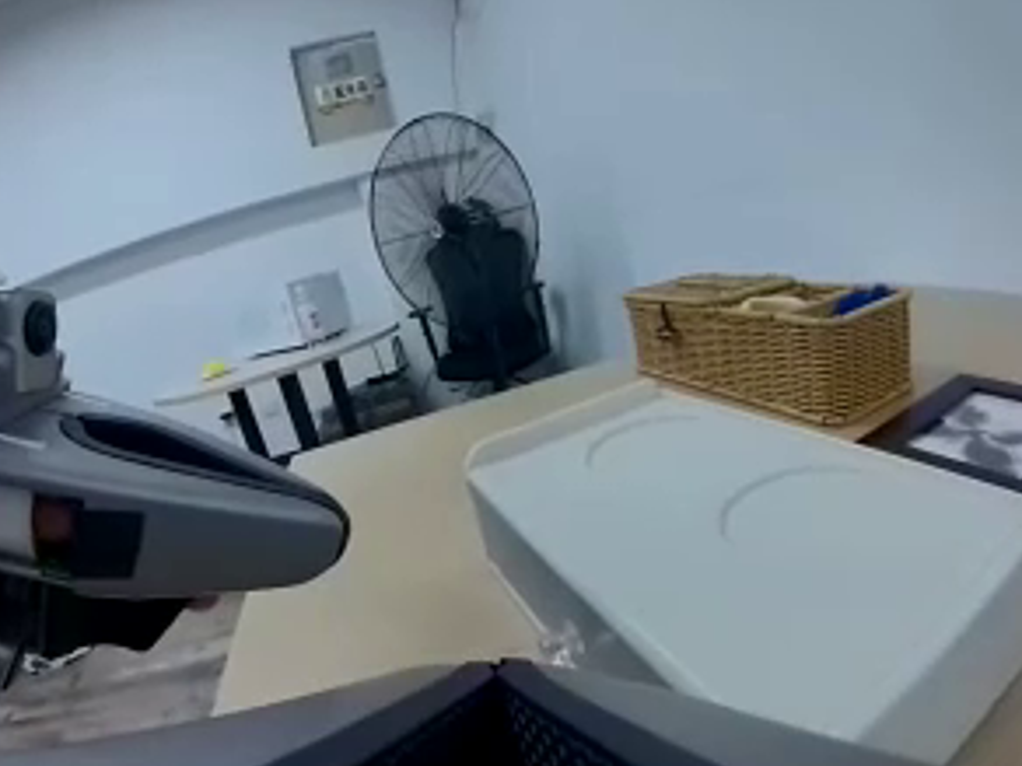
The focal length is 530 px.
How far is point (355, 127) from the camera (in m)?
2.571
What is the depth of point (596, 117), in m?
1.593
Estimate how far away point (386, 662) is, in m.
0.261
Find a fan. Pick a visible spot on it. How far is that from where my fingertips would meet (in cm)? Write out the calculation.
Where the fingertips would meet: pixel (473, 658), depth ≈ 10.7 cm
Fan: pixel (453, 204), depth ≈ 196.0 cm
Ahead = object depth − fingertip depth = 196.0 − 10.7 = 185.3 cm
Right of the fingertips ≈ -19.8 cm
Down from the fingertips ≈ -85.3 cm
Distance = √(ahead² + right² + down²) = √(185.3² + (-19.8)² + (-85.3)²) = 204.9 cm
